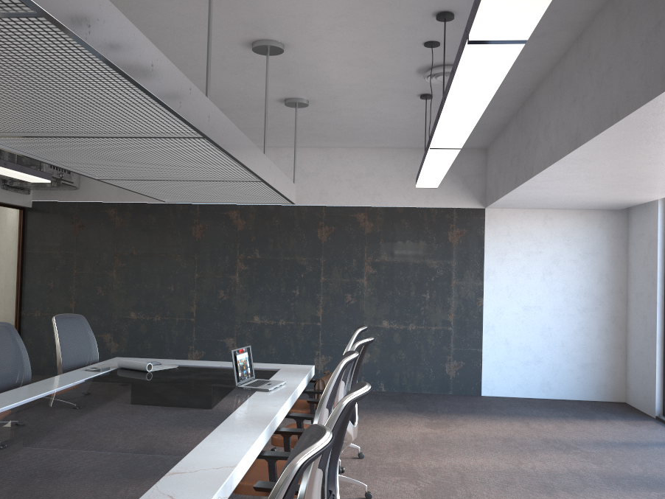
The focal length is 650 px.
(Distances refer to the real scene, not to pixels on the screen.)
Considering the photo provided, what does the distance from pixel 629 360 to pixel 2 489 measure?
8023mm

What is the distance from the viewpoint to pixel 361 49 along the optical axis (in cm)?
510

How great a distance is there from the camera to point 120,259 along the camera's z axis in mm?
9334

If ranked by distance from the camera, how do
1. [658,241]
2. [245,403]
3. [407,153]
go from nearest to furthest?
[245,403]
[658,241]
[407,153]

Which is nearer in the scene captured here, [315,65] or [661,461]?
[315,65]

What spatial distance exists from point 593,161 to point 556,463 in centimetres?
262

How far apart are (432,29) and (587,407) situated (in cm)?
564

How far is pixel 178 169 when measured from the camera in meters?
4.64

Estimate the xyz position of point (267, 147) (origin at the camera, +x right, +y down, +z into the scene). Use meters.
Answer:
(-0.91, -1.44, 9.20)

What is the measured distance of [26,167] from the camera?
6157mm

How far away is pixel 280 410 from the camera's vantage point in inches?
159

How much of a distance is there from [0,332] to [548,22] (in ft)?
14.9

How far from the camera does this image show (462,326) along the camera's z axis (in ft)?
29.2

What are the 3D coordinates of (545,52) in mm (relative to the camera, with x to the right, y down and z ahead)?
(1644, -1517, 5089)

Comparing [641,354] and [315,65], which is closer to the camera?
[315,65]

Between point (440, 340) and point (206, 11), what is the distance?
5836 mm

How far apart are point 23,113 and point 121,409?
1.86 m

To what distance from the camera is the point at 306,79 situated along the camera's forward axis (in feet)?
19.5

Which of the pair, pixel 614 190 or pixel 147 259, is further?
pixel 147 259

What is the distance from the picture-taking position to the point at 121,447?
3.10 m

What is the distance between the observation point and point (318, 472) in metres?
2.42

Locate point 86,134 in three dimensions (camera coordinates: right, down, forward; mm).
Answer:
(-1294, -605, 3416)

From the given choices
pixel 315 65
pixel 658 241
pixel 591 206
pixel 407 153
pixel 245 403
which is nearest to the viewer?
pixel 245 403
